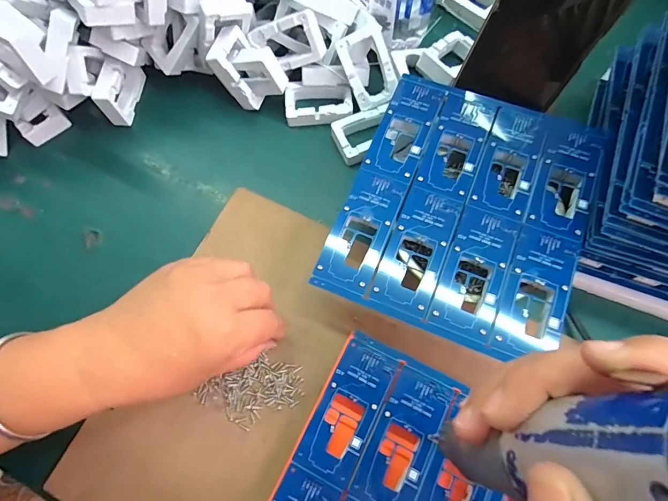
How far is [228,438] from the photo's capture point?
281 millimetres

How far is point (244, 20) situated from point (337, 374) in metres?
0.297

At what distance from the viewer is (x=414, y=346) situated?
0.970 ft

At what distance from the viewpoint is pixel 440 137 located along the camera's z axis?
29.7 centimetres

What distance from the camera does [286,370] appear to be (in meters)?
0.292

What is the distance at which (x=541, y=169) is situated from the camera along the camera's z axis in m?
0.284

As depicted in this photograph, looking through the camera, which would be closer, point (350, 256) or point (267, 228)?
point (350, 256)

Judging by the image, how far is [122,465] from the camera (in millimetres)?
275

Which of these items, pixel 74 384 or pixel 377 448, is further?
pixel 377 448

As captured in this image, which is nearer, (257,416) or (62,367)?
(62,367)

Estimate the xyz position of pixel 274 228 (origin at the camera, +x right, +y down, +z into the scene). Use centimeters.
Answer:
(-4.9, -1.8, 32.2)

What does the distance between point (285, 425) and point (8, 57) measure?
361 mm

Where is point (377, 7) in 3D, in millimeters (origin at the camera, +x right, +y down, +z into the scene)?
(38, -214, 342)

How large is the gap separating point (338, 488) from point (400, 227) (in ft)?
0.579

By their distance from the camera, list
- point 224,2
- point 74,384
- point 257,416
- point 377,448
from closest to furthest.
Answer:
point 74,384 → point 377,448 → point 257,416 → point 224,2

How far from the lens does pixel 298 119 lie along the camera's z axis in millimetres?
361

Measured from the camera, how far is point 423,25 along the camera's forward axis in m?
0.370

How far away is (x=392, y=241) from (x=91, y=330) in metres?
0.194

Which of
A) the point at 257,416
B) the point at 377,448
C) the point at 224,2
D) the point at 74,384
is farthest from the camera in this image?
the point at 224,2

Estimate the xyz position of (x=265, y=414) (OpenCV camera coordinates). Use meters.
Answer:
(-0.050, 0.120, 0.285)

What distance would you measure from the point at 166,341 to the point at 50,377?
61mm

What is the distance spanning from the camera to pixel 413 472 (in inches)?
9.94

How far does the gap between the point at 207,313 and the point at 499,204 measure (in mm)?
210
